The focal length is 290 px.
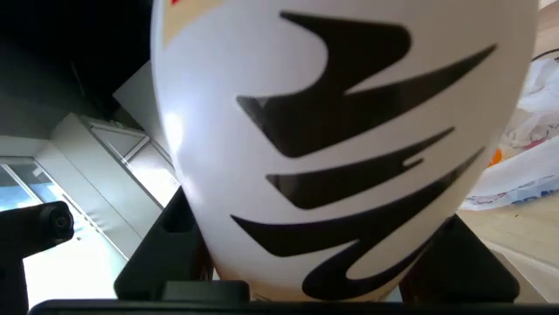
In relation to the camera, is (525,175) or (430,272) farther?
(525,175)

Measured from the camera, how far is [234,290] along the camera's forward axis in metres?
0.06

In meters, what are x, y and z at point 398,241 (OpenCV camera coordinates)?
(0.026, 0.018, 0.064)

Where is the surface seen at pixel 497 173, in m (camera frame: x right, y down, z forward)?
(0.324, 0.024, 0.434)

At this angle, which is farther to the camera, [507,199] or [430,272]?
[507,199]

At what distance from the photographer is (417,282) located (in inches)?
3.06

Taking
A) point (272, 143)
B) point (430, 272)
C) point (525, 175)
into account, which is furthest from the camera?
point (525, 175)

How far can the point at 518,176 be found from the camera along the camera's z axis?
0.42m

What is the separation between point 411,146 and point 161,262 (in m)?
0.06

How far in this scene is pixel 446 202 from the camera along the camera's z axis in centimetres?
6.2

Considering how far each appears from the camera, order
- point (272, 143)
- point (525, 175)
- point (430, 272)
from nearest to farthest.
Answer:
point (272, 143) < point (430, 272) < point (525, 175)

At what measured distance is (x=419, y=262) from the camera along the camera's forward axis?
0.08 meters

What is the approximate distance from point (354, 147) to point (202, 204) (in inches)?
1.42

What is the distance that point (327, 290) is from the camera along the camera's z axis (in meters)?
0.07

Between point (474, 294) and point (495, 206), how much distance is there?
477 millimetres

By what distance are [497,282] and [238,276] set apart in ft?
0.20

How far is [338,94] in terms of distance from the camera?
0.05 metres

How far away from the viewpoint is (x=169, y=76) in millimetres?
52

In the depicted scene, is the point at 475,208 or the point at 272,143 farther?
the point at 475,208

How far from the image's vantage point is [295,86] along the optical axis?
1.85 inches

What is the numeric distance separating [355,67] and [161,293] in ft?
0.20

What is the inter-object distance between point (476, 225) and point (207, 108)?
0.54 m

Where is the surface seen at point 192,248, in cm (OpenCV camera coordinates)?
(-2.3, 2.4, 7.7)
